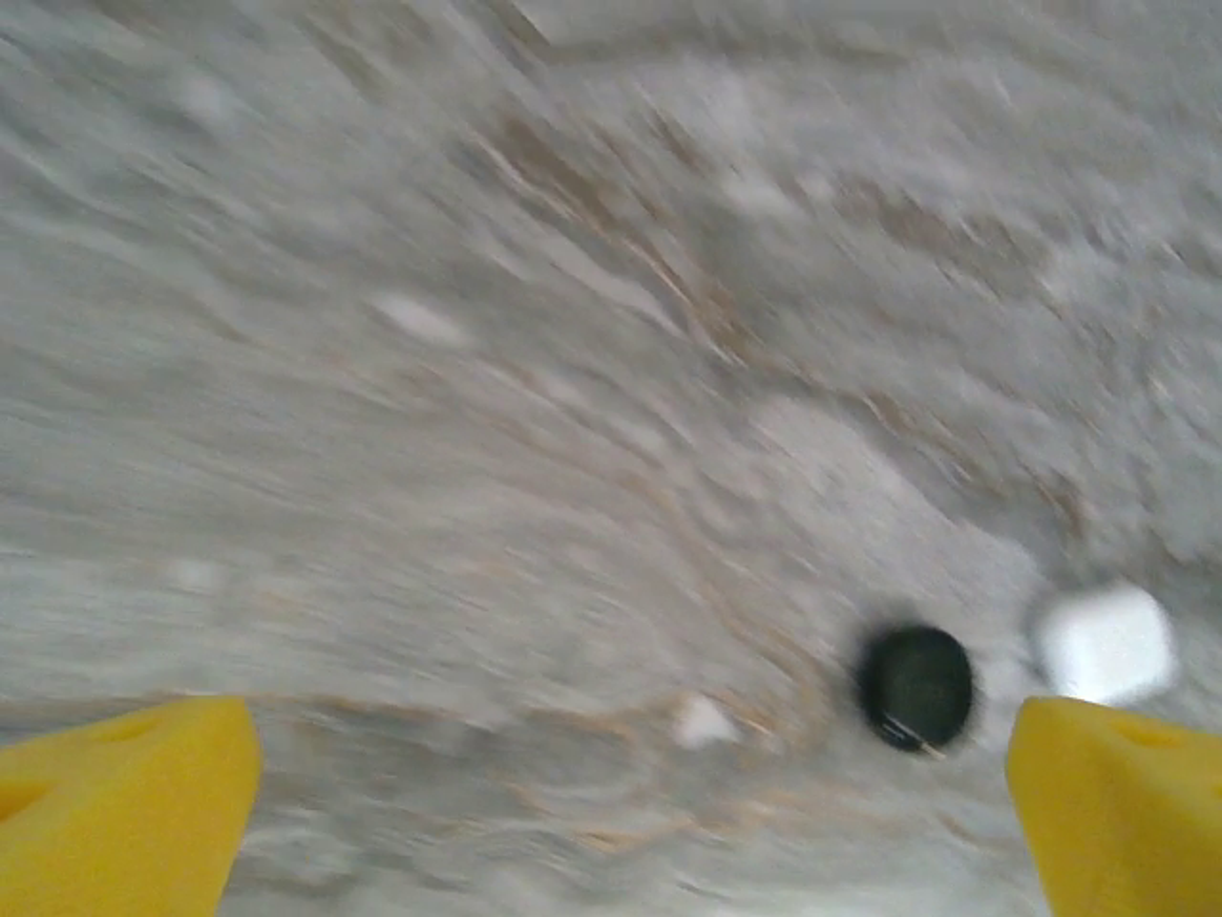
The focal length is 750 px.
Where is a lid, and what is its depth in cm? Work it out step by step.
Location: (913, 677)
Opposite edges: (915, 625), (915, 749)
Apparent size = 749 - 625 = 124 px
Actual size ≈ 4.6 cm
Distance = focal length * actual size / apparent size = 750 * 4.6 / 124 = 27.8 cm
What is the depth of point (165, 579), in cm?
23.5
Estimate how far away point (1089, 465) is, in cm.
34.8
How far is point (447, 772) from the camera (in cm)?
24.6
